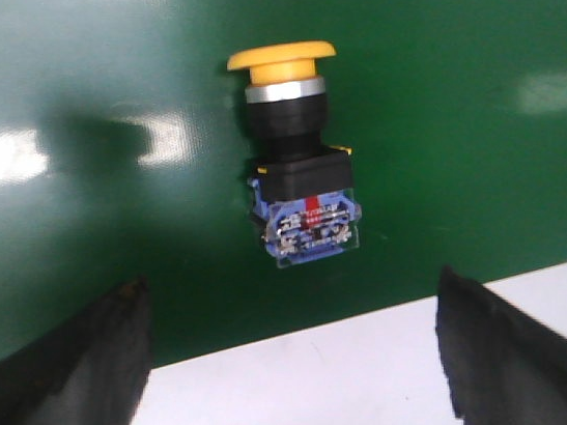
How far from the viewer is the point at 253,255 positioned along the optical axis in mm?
210

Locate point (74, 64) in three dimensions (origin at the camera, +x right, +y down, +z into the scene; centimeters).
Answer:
(-7.3, -5.2, 17.9)

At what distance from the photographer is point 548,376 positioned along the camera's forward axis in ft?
0.251

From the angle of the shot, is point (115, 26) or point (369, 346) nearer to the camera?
point (115, 26)

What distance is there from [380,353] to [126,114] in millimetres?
204

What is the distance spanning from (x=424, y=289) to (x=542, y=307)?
0.157 m

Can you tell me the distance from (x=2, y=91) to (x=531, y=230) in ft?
0.728

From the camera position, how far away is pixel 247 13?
0.184 m

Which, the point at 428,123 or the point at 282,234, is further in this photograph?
the point at 428,123

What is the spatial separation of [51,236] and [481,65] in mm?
185

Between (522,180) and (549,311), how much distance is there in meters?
0.150

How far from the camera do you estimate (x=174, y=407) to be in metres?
0.277

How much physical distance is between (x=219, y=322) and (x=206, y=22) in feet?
0.386

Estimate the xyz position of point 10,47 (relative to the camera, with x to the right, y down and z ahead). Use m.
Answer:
(-0.092, -0.056, 0.173)

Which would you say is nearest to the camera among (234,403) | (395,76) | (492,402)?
(492,402)

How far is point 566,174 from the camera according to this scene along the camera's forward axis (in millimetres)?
234

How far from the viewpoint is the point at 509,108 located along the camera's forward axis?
0.723 ft

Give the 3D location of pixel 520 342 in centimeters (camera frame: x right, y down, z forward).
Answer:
(3.9, 2.1, 8.3)

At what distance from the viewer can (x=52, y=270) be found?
0.191m

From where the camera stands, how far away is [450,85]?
0.211 meters

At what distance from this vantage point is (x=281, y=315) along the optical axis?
218 millimetres

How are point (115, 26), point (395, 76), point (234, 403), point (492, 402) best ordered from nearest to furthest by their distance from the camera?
point (492, 402)
point (115, 26)
point (395, 76)
point (234, 403)

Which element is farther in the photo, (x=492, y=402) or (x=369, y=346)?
(x=369, y=346)
